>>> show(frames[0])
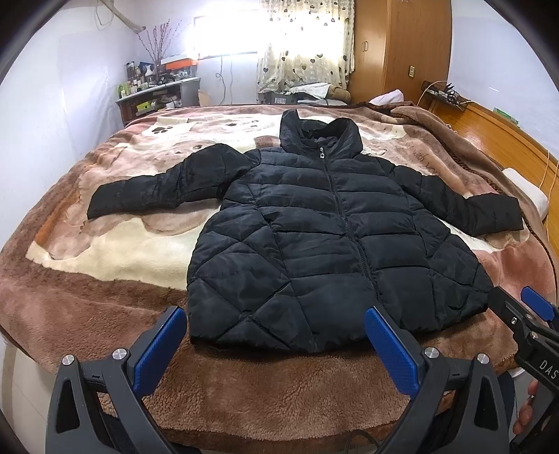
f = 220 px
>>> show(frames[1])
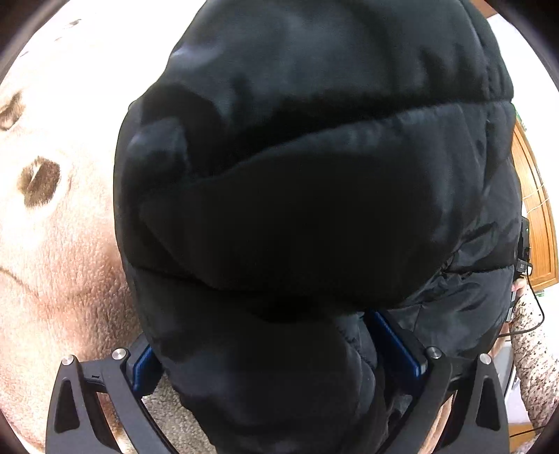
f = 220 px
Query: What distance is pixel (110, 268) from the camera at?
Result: 0.106 m
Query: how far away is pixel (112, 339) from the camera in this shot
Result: 0.097 m
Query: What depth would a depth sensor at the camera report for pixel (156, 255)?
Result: 0.060 m
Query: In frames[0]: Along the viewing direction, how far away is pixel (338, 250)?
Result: 0.317 m
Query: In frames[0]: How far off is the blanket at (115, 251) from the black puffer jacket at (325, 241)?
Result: 0.395 m
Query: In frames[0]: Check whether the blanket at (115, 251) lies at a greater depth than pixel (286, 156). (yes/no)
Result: no
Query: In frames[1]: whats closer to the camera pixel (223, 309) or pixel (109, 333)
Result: pixel (223, 309)
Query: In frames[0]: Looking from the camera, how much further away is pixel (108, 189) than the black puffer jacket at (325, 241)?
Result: 0.108 m
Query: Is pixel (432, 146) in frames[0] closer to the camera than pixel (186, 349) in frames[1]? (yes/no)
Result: no
